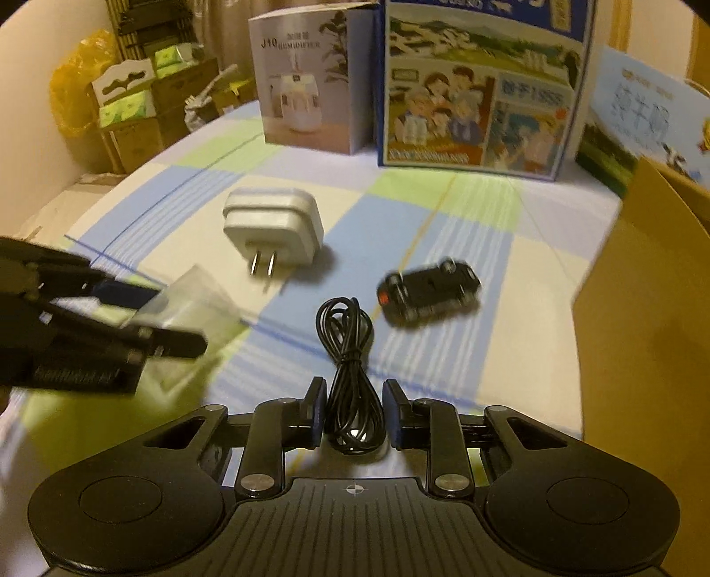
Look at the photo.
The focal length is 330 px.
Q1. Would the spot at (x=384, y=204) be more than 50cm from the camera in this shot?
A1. No

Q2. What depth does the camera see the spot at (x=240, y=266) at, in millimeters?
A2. 246mm

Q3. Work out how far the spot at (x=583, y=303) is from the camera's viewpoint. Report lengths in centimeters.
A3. 19cm

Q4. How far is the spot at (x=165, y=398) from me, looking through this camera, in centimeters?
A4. 17cm

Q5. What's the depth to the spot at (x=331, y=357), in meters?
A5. 0.19m

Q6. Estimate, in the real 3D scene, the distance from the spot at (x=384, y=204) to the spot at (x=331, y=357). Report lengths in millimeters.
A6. 165mm

